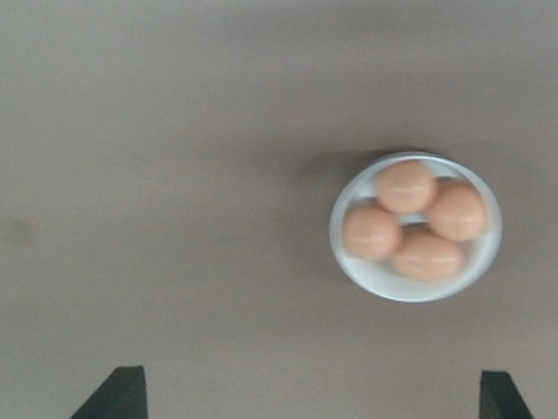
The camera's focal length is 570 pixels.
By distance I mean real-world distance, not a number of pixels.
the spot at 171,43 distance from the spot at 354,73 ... 13.4 centimetres
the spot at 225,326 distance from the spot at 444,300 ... 19.4 centimetres
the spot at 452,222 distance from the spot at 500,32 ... 14.1 centimetres
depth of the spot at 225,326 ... 51.6 centimetres
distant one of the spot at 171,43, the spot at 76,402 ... The spot at 76,402
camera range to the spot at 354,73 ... 40.8 centimetres
